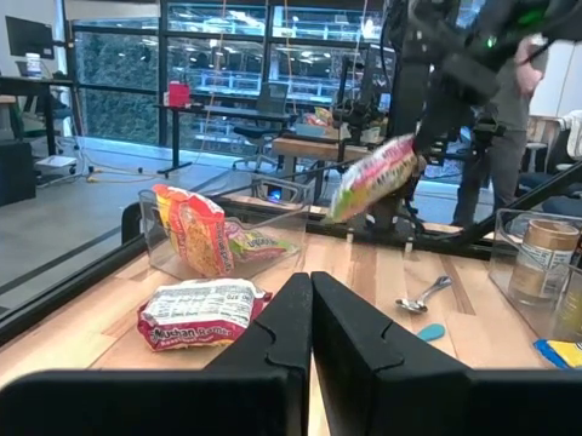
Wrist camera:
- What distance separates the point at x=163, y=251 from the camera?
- 548 millimeters
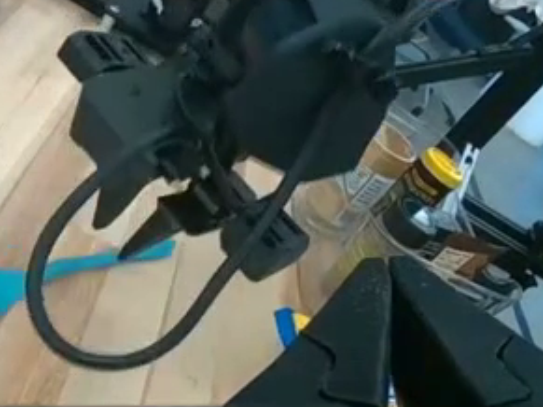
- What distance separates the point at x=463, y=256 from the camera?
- 479 millimeters
